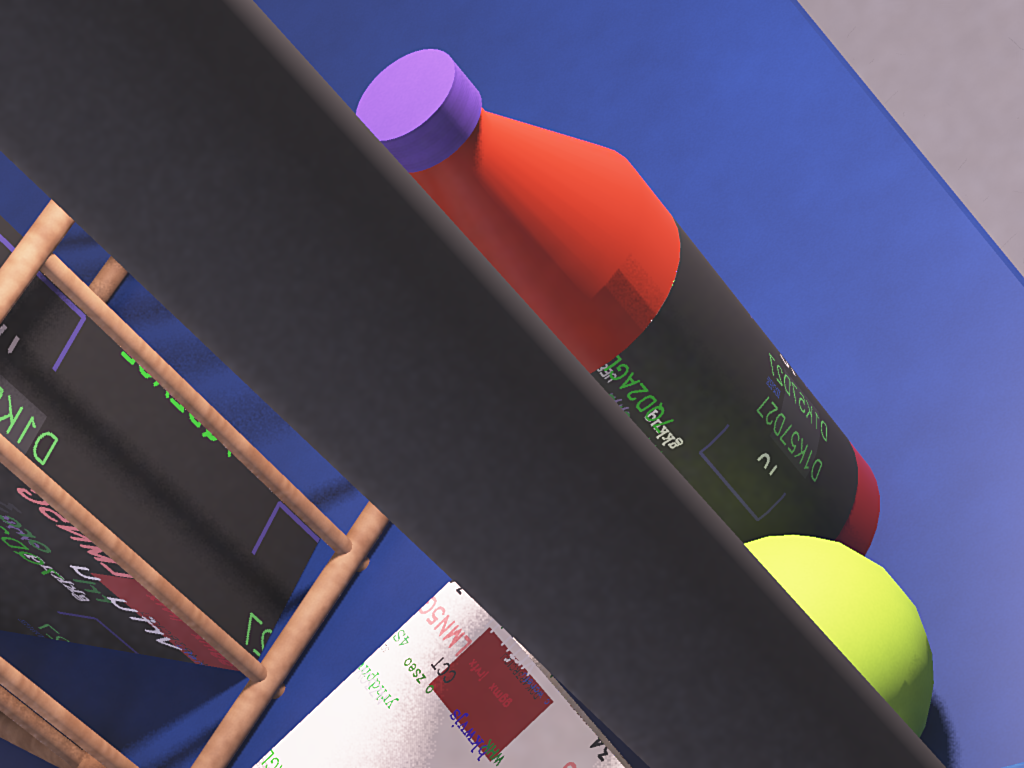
- Could you check if the bottle at (x=630, y=305) is closer to the camera than 1000 millimeters?
- yes
- Of the two, the point at (x=818, y=568) and the point at (x=552, y=383), which one is farther back? Reply in plain English.
- The point at (x=818, y=568) is the more distant one.
- Which one is closer up, the point at (x=409, y=125) or the point at (x=459, y=596)? Reply in plain English.
- Should be the point at (x=409, y=125).
- Give the depth of the point at (x=443, y=98) relative to the camera. Reply in plain English.
- The point at (x=443, y=98) sits about 699 millimeters away.
